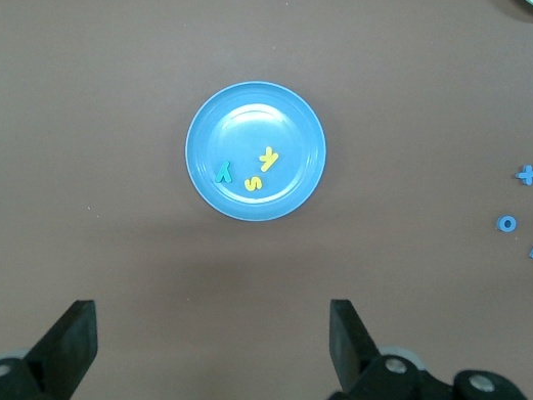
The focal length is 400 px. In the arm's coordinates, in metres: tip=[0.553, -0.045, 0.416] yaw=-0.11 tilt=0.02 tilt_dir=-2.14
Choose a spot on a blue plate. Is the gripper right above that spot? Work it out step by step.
Blue plate: pixel (255, 139)
Going straight down, the gripper lands at: (235, 171)
Error right in the picture: about 0.030 m
Error up in the picture: about 0.047 m
Picture right, in the arm's axes = (cos(yaw), sin(yaw)) = (cos(-0.11), sin(-0.11)) = (0.994, -0.110)
Picture up, in the arm's axes = (-sin(yaw), cos(yaw)) = (0.110, 0.994)
Move = error right * picture right + error up * picture up = 0.030 * (0.994, -0.110) + 0.047 * (0.110, 0.994) = (0.035, 0.043) m
Target = tip + move = (0.553, -0.045) + (0.035, 0.043) = (0.588, -0.002) m
Distance to move = sqrt(0.035^2 + 0.043^2) = 0.055 m
Lined up (within 0.02 m)? 0.055 >= 0.02, so no
